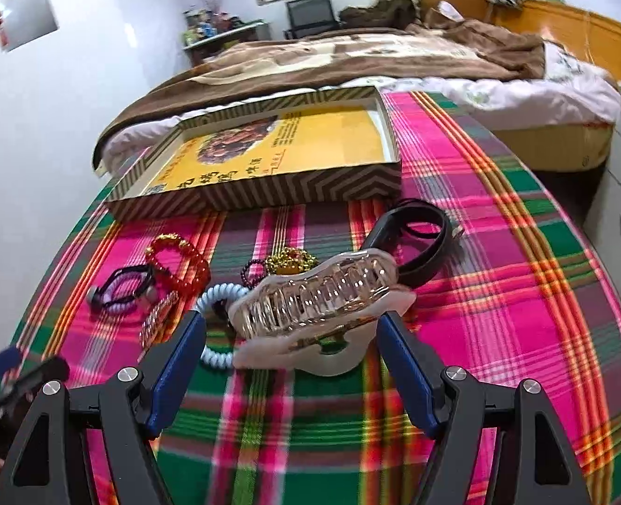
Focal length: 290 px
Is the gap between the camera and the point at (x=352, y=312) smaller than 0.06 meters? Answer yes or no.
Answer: No.
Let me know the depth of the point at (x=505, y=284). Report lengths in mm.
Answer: The depth is 157 millimeters.
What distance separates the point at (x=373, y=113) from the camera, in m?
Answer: That's 0.358 meters.
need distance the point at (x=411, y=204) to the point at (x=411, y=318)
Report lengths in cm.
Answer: That's roughly 8.3 centimeters.
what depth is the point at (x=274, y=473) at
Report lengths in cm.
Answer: Roughly 11.0 centimeters from the viewpoint.
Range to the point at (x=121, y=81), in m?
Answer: I'd estimate 1.324 meters.
